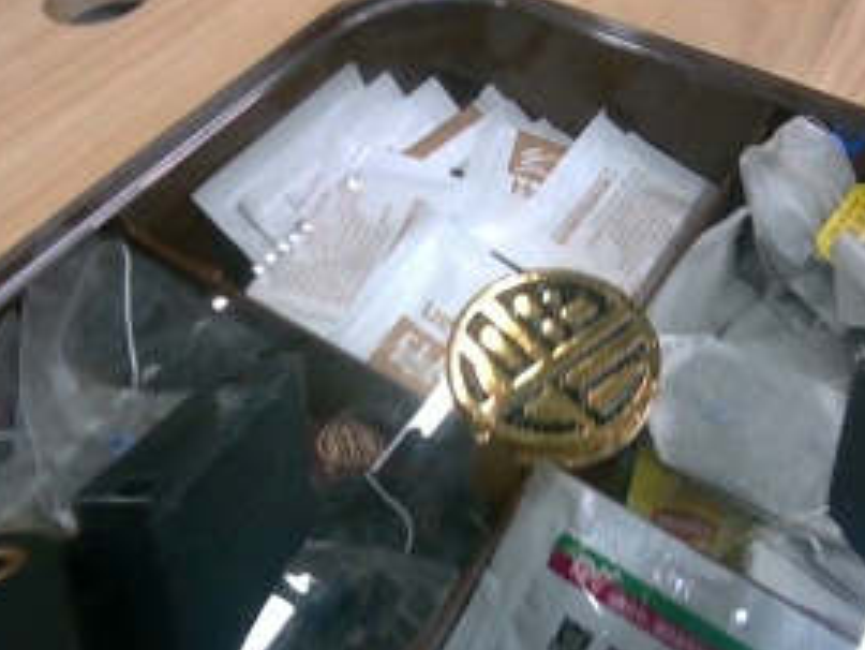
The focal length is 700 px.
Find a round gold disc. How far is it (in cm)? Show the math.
Location: (551, 352)
Endpoints: (448, 368), (657, 368)
Size in the image = 657 - 448 = 209 px
True size ~ 3.2 cm
Depth = focal length * true size / size in the image = 700 * 3.2 / 209 = 10.7 cm
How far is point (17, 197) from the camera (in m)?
0.257
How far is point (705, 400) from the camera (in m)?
0.153
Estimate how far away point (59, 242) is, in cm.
16.1
